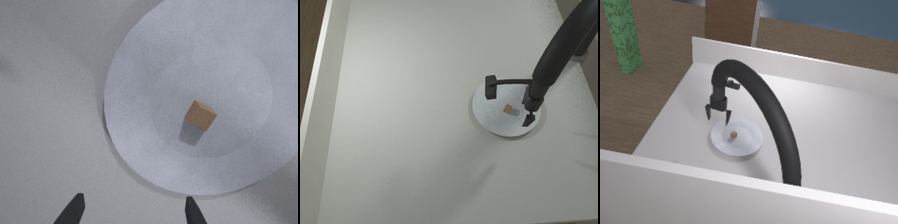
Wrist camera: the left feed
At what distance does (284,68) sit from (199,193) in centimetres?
18.3

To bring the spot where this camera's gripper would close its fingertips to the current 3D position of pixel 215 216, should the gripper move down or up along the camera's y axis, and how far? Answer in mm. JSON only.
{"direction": "down", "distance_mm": 94}

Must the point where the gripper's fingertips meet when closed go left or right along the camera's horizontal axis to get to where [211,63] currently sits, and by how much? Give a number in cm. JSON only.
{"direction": "right", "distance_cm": 7.8}

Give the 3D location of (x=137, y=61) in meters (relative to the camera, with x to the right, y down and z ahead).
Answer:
(-0.011, -0.053, 0.193)

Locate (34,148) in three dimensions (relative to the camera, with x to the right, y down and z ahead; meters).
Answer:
(-0.151, 0.048, 0.245)

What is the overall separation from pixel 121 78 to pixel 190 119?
0.086m

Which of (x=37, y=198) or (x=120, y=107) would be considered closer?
(x=120, y=107)

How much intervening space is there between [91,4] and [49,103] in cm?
12.0

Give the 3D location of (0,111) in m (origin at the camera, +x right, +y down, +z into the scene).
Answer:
(-0.179, 0.000, 0.225)

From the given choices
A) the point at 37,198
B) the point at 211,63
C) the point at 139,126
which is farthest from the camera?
the point at 37,198

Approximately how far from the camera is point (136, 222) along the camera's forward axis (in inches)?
11.64

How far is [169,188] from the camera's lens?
252mm

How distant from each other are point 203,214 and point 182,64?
23.1cm

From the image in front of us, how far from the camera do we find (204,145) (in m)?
0.239

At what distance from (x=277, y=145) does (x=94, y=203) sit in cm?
26.3

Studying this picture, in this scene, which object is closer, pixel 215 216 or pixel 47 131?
pixel 47 131

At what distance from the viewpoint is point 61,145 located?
243 millimetres

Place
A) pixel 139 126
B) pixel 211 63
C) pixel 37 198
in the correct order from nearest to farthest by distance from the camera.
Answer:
pixel 211 63
pixel 139 126
pixel 37 198

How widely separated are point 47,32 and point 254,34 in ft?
0.692

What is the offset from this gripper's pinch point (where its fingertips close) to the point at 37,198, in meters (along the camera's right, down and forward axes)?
(-0.154, 0.060, 0.132)

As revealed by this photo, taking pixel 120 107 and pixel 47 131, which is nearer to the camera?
pixel 120 107

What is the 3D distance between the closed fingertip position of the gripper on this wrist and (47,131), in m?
0.155

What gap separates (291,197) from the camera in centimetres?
27.8

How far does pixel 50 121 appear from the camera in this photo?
9.09 inches

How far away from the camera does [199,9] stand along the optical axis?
6.90 inches

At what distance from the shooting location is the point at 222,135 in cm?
23.5

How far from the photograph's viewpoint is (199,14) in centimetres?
17.8
